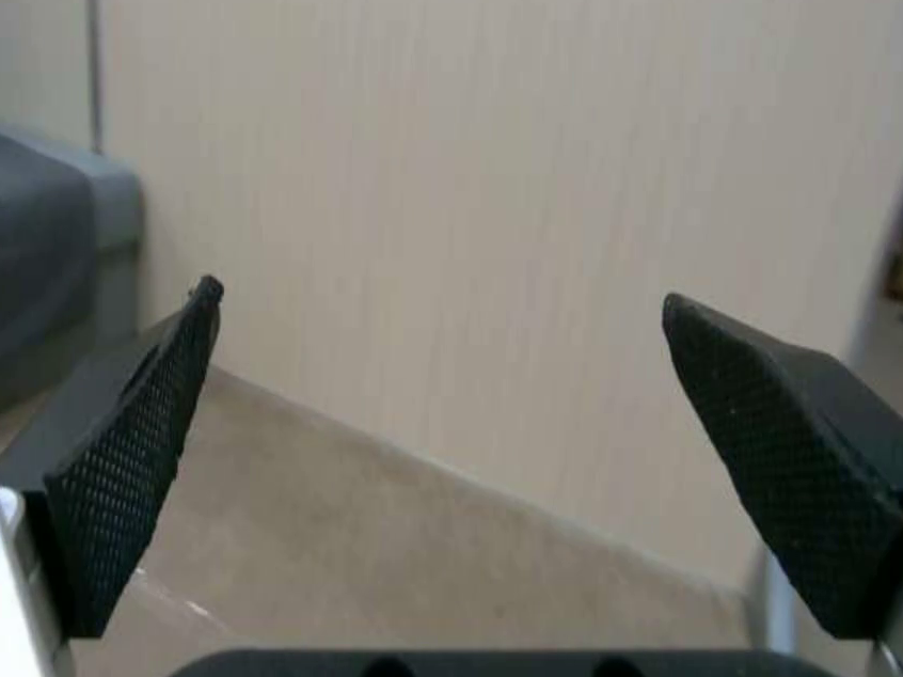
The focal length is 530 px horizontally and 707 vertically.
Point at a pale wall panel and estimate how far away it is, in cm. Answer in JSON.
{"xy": [489, 202], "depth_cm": 84.4}
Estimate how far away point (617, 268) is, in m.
0.801
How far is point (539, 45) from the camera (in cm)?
77.4
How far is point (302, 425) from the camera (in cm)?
100.3
